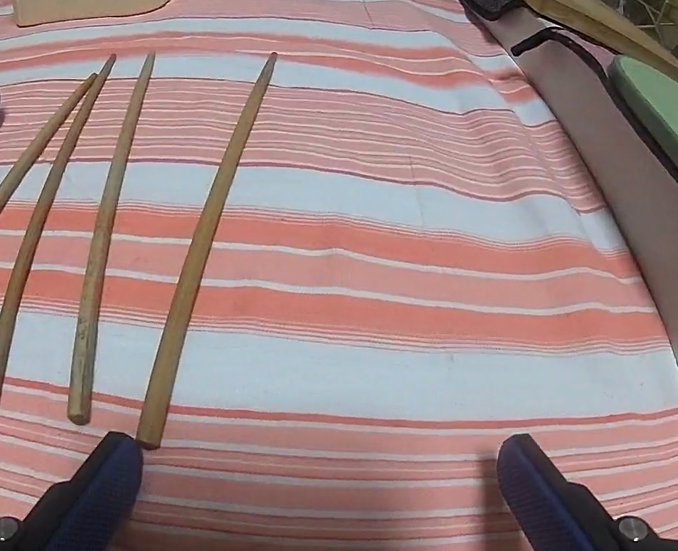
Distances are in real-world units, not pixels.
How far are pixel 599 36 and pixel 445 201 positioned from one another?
0.786 ft

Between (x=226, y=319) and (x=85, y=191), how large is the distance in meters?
0.09

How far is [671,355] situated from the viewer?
0.479 ft

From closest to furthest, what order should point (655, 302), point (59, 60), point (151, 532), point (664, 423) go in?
1. point (151, 532)
2. point (664, 423)
3. point (655, 302)
4. point (59, 60)

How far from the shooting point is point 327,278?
0.504ft

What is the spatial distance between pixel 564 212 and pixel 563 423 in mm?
103

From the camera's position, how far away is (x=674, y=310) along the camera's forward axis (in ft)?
0.49

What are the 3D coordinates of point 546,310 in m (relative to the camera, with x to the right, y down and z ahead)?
(0.082, 0.013, 0.159)

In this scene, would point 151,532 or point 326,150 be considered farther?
point 326,150

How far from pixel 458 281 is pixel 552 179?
0.09 meters

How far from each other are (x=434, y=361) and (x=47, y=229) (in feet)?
0.51

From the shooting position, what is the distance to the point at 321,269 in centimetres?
15.6

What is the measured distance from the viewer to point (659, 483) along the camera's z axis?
0.12m

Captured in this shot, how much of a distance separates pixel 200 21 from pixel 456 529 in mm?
354

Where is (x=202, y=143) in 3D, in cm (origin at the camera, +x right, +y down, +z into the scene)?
(-6.3, -6.2, 19.1)

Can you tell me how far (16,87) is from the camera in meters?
0.21

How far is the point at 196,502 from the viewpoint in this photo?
100mm

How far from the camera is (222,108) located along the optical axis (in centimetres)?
21.1

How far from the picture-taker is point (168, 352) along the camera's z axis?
126 millimetres

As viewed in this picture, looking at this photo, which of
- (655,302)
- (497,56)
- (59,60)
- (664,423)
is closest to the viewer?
(664,423)

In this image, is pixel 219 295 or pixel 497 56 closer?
pixel 219 295

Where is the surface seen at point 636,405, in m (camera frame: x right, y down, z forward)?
(0.115, 0.047, 0.134)
